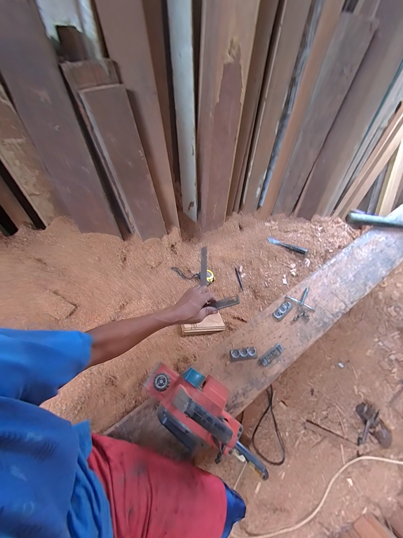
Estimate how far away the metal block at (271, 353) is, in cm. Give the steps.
Edge pixels: (259, 364), (282, 345)
Actual size across the view ≈ 9.1 cm
Size in pixels = √((282 − 259)² + (364 − 345)²) = 30 px
Focal length ≈ 210 px
Distance from the camera = focal length × actual size / size in pixels = 210 × 9.1 / 30 = 63.7 cm
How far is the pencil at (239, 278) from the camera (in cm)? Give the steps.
Edge pixels: (236, 267), (243, 292)
Actual size across the view ≈ 12.1 cm
Size in pixels = √((243 − 236)² + (292 − 267)²) = 26 px
Distance from the camera = focal length × actual size / size in pixels = 210 × 12.1 / 26 = 97.7 cm
